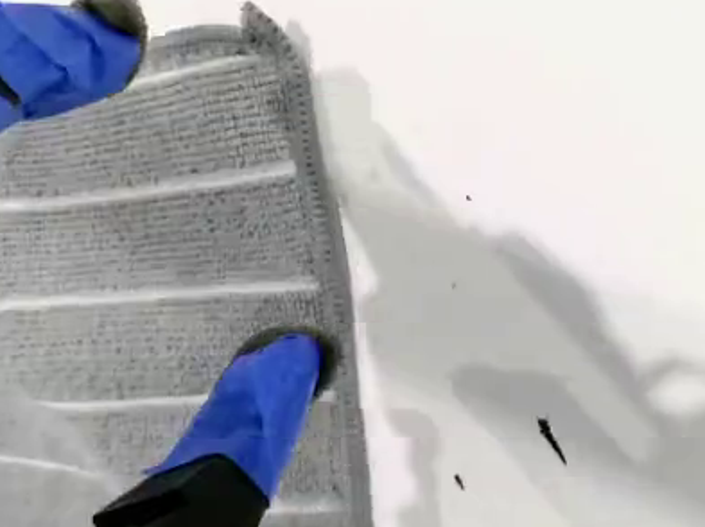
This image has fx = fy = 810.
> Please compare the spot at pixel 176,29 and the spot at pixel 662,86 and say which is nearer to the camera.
The spot at pixel 662,86.
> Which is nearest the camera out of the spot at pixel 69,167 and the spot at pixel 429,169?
The spot at pixel 429,169 is closer.
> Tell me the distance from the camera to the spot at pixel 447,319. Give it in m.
0.16 meters from the camera.
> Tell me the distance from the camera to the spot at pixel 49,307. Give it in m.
About 0.20 meters from the camera.
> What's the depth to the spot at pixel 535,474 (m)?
Maybe 0.16 meters.
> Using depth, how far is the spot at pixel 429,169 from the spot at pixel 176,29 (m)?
I'd say 0.07 meters.
